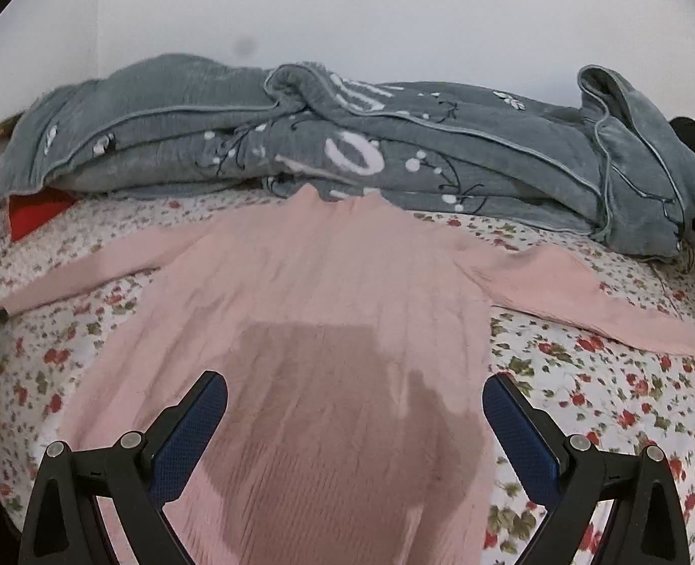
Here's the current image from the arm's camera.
Input: Which is at less depth: the spot at (590, 154) or the floral bedsheet at (602, 398)?
A) the spot at (590, 154)
B) the floral bedsheet at (602, 398)
Output: B) the floral bedsheet at (602, 398)
Input: the depth at the spot at (440, 524)?
A) 13.0 cm
B) 5.7 cm
C) 8.6 cm
Output: A) 13.0 cm
Input: Range to the spot at (582, 148)?
A) 65.3 cm
B) 40.2 cm
Output: B) 40.2 cm
